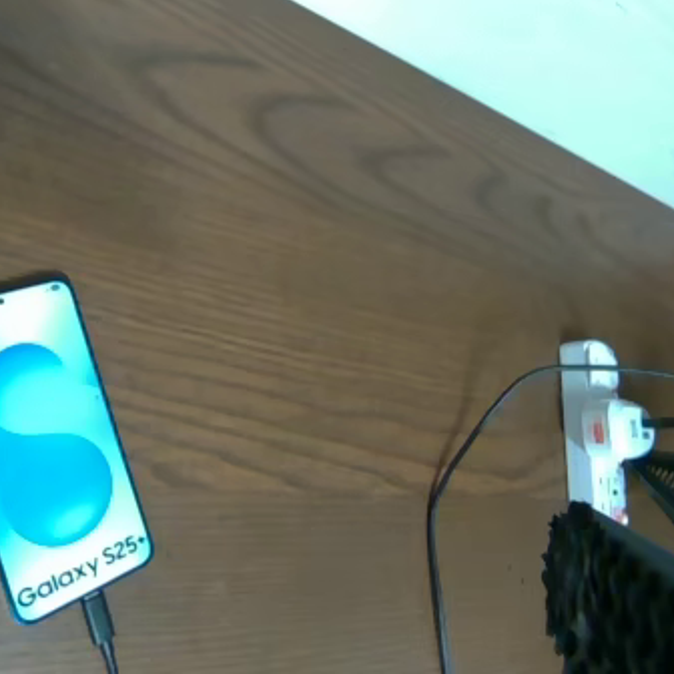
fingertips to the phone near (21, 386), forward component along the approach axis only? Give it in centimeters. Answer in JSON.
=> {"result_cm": 20.0}
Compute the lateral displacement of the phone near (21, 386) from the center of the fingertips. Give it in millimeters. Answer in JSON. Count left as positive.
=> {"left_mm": 113}
